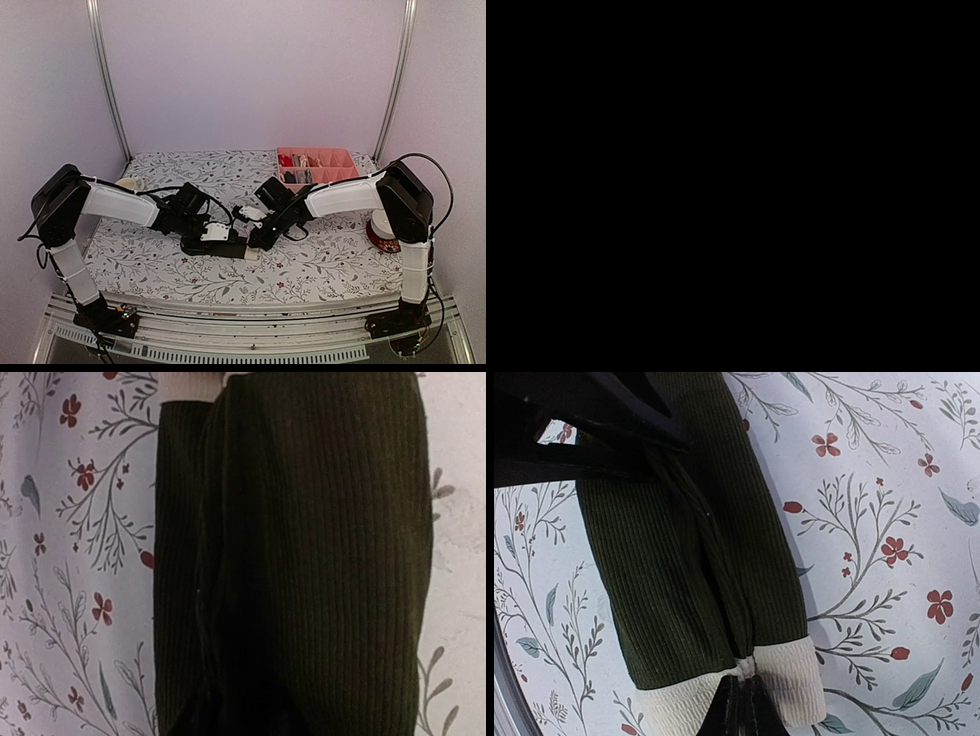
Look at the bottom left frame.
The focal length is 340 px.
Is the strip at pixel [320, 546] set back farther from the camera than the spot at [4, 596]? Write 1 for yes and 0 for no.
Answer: 0
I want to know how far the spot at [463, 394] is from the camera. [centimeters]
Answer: Somewhere near 7.3 cm.
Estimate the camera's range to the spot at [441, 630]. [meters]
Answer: I'd estimate 0.083 m.
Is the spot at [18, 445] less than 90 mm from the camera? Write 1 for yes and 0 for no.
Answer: 0
